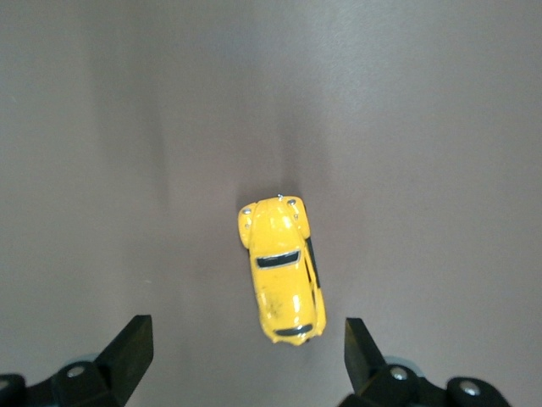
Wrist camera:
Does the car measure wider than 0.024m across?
Yes
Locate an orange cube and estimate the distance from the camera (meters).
Not visible
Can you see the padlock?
No
